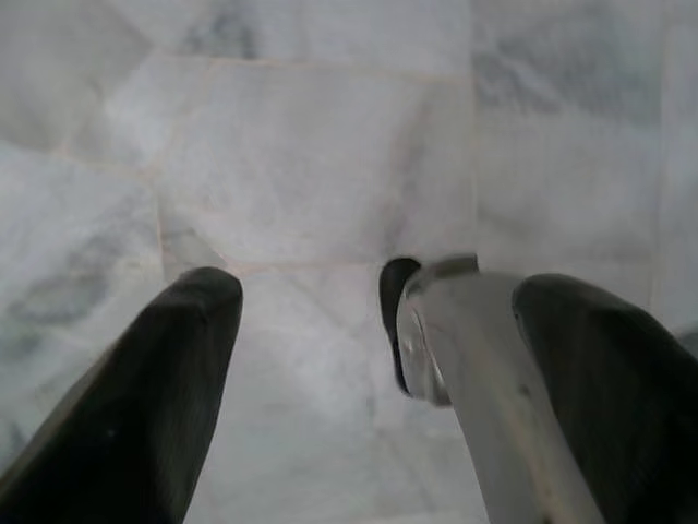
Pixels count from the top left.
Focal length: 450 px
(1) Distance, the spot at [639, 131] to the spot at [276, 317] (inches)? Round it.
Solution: roughly 22 inches
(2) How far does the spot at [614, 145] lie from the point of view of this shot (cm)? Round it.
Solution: roughly 61 centimeters
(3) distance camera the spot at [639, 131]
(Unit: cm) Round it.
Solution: roughly 61 centimeters
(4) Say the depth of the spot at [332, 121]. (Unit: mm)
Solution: roughly 622 millimeters
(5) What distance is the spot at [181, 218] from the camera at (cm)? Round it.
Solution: roughly 65 centimeters
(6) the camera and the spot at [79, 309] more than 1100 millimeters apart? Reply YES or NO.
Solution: NO
